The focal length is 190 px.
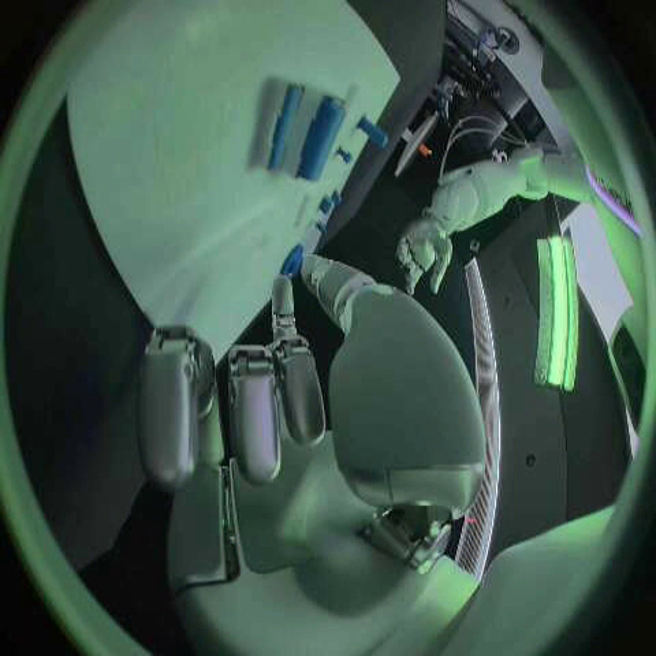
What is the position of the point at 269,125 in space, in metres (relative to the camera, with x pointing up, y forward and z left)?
(0.109, 0.093, 0.036)

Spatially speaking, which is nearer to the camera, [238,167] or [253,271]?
[238,167]

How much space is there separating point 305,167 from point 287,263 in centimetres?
19.9

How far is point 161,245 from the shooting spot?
8.0cm

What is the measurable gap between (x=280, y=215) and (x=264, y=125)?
10.9cm

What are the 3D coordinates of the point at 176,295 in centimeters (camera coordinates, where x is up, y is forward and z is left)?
(2.0, 11.6, 11.3)

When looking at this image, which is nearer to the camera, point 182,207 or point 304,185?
point 182,207

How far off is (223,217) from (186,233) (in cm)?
3.3

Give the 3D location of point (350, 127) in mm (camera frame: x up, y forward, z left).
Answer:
(204, 181, -35)

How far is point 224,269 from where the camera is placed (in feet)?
0.53

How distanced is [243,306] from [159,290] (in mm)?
180

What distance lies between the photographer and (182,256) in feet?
0.33

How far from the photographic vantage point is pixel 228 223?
127mm

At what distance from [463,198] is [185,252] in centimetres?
50.0

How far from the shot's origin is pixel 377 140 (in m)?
0.18

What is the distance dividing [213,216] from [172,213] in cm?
3.6

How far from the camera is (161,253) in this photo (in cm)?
8.3

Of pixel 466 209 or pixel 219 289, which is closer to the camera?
pixel 219 289

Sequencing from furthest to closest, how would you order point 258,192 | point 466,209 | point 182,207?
1. point 466,209
2. point 258,192
3. point 182,207

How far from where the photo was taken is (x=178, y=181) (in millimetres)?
67

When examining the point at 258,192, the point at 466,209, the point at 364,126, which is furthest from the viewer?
the point at 466,209

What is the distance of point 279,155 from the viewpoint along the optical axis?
4.05 inches

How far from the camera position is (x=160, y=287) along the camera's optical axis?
0.313ft
